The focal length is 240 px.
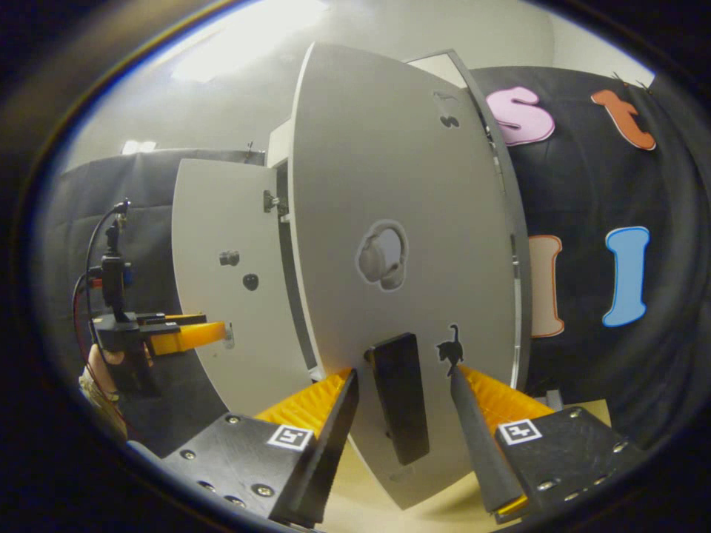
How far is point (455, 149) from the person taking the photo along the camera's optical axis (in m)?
0.196

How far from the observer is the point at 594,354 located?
13.15 inches

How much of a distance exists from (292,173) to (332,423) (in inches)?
5.56

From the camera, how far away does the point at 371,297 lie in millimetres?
143

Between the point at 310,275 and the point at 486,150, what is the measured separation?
0.267 m

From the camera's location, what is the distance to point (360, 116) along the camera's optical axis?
0.142 m

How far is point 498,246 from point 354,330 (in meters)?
0.189

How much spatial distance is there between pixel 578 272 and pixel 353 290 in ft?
1.781

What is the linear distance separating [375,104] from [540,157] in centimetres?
48.2

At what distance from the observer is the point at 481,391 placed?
9.3 centimetres

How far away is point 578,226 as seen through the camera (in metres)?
0.347

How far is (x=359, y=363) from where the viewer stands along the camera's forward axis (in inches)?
5.38

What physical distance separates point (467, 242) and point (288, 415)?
0.199 m

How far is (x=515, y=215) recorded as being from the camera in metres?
0.221

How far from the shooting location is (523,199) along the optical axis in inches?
16.52

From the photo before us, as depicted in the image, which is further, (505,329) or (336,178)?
(505,329)

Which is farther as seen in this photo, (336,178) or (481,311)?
(481,311)

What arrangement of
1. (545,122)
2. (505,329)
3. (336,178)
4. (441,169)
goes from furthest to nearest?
(545,122)
(505,329)
(441,169)
(336,178)

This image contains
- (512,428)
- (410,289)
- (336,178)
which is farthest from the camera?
(410,289)

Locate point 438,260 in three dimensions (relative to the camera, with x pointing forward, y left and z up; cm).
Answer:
(17.4, -6.3, 0.5)

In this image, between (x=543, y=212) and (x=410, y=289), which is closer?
(x=410, y=289)

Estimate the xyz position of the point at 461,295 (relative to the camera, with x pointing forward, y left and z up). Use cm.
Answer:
(18.6, -8.9, -2.8)

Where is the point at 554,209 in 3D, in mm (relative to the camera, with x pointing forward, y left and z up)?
(378, -432, 153)
